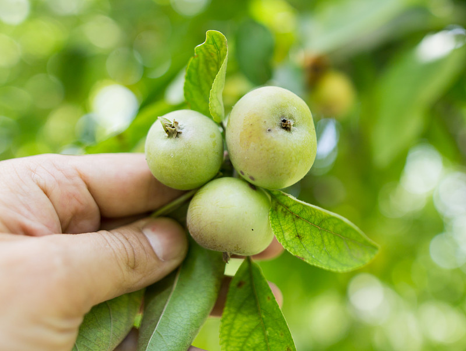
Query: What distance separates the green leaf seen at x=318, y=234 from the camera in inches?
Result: Approx. 6.8 inches.
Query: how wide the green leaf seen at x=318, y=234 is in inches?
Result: Approx. 0.7 inches.
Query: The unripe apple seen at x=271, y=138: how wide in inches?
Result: Approx. 1.2 inches.
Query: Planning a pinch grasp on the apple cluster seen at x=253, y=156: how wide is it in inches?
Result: Approx. 2.2 inches.
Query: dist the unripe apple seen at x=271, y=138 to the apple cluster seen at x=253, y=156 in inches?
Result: Approx. 0.4 inches.
